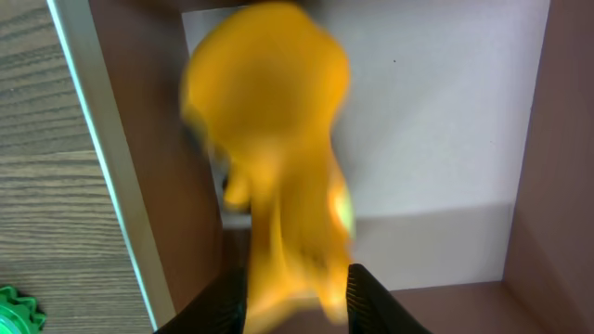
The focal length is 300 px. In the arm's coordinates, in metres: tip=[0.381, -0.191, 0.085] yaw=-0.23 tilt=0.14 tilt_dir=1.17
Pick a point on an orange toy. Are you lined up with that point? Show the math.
Orange toy: at (264, 84)
Going straight down, the gripper lands at: (295, 258)
Error right in the image ≈ -0.011 m
Error up in the image ≈ 0.056 m
Image right, in the arm's axes = (cos(yaw), sin(yaw)) = (cos(-0.23), sin(-0.23)) = (0.974, -0.228)
Image up, in the arm's axes = (-sin(yaw), cos(yaw)) = (0.228, 0.974)
Move = error right · image right + error up · image up = -0.011 · (0.974, -0.228) + 0.056 · (0.228, 0.974) = (0.002, 0.057) m
Target = tip + move = (0.381, -0.191) + (0.002, 0.057) = (0.383, -0.134) m
Distance to move = √(0.002² + 0.057²) = 0.057 m
Lined up (within 0.02 m)? 0.057 ≥ 0.02, so no
